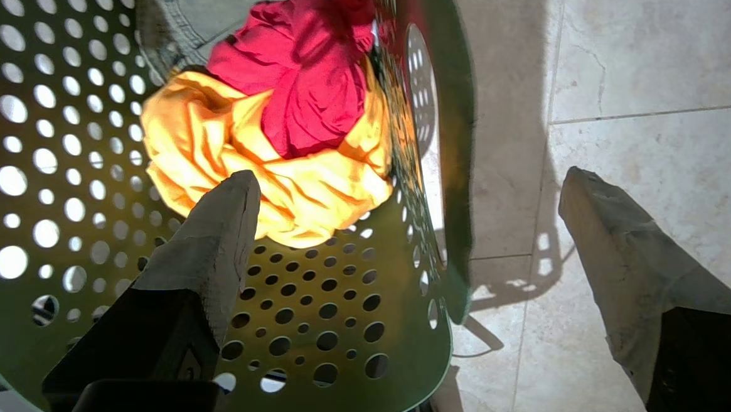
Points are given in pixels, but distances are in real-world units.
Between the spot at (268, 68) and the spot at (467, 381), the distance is 63.1 centimeters.
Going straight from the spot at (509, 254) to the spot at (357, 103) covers 36.4 centimeters.
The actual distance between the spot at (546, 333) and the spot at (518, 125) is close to 37.6 centimeters.
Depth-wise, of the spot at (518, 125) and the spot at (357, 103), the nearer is the spot at (357, 103).
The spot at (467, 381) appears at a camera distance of 72.2 centimeters.
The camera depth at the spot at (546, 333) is 66.8 centimeters.
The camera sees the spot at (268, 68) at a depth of 35.1 centimeters.
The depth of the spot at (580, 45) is 45.2 centimeters.
